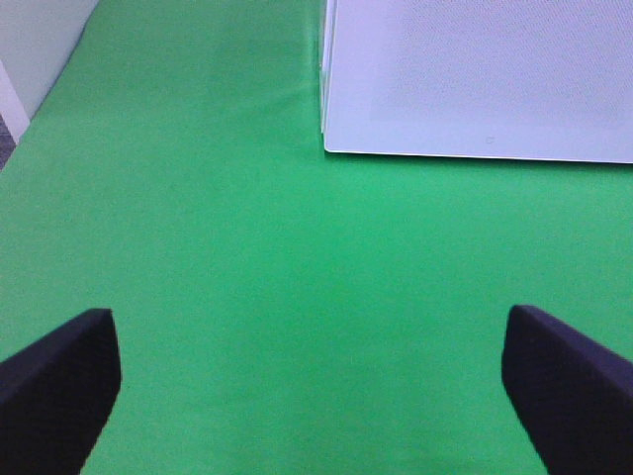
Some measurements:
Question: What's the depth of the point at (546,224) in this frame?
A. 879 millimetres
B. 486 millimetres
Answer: B.

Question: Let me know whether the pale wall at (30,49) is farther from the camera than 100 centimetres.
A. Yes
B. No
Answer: B.

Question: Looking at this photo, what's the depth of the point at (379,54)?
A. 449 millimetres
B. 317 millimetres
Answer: A.

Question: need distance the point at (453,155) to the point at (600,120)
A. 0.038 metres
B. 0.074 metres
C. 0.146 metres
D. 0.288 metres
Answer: C.

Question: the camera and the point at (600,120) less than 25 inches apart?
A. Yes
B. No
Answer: A.

